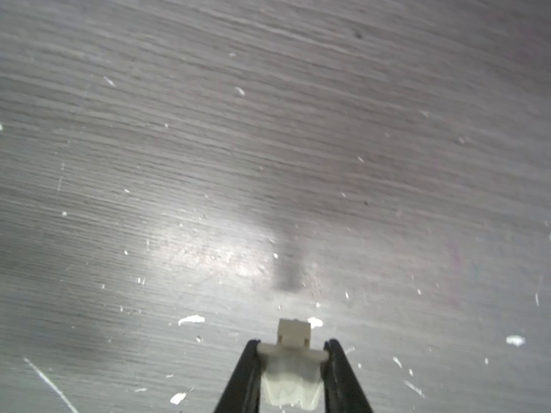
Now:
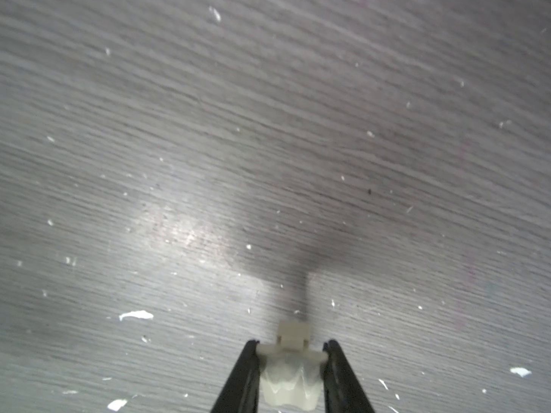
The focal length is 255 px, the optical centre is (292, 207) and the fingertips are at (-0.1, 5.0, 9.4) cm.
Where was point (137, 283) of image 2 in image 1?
[191, 293]
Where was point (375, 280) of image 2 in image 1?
[379, 272]
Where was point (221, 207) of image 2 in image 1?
[253, 227]
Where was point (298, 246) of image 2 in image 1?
[314, 251]
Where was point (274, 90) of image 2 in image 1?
[286, 137]
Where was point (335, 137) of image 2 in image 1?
[335, 165]
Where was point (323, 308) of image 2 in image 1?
[339, 300]
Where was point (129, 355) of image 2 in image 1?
[187, 354]
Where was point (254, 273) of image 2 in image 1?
[281, 276]
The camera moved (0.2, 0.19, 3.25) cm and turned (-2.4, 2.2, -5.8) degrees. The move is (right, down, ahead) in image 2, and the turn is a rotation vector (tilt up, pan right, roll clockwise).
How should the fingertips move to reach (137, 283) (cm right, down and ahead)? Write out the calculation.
Same point in image 1: (191, 293)
Lens distortion: small
Without the rotation = (191, 293) rotated by (2.4, -2.2, 5.8) degrees = (173, 271)
Parallax in x = 173 - 137 = 36 px
Pixels from centre = 173 - 292 = -119 px
Depth = (focal length * move right - pixels from centre * move ahead) / parallax = (255 * 0.2 - (-119) * 3.25) / 36 = (51 - (-386.75)) / 36 = 437.75 / 36 = 12.2 cm
Right of the camera ≈ -7.4 cm
Down from the camera ≈ 3.4 cm
Offset = (right, down, depth) - fingertips = (-7.4, 3.4, 12.2) - (-0.1, 5.0, 9.4) = (-7.3, -1.6, 2.8) cm
Would the fingertips close on that exact spot? no
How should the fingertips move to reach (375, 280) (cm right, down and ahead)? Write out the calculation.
Same point in image 1: (379, 272)
Lens distortion: small
Without the rotation = (379, 272) rotated by (2.4, -2.2, 5.8) degrees = (361, 268)
Parallax in x = 361 - 375 = -14 px
Pixels from centre = 361 - 292 = 69 px
Depth = (focal length * move right - pixels from centre * move ahead) / parallax = (255 * 0.2 - 69 * 3.25) / (-14) = (51 - 224.25) / (-14) = -173.25 / (-14) = 12.4 cm
Right of the camera ≈ 4.1 cm
Down from the camera ≈ 3.3 cm
Offset = (right, down, depth) - fingertips = (4.1, 3.3, 12.4) - (-0.1, 5.0, 9.4) = (4.2, -1.7, 3.0) cm
Would the fingertips close on that exact spot? no
